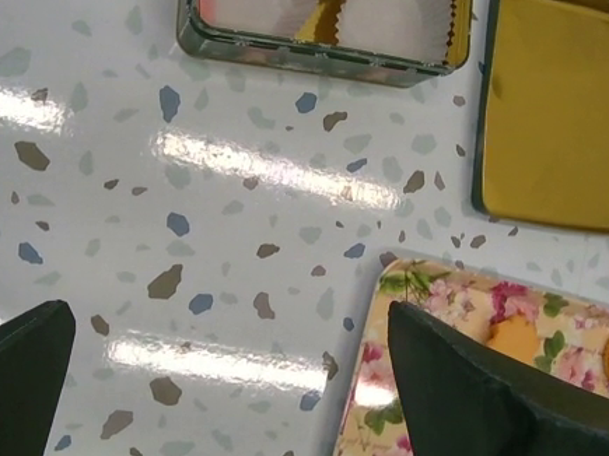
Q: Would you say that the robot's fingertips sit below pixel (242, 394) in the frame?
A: no
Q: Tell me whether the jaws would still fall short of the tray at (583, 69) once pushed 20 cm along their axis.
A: yes
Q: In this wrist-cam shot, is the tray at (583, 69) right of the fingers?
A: yes
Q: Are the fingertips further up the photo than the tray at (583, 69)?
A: no
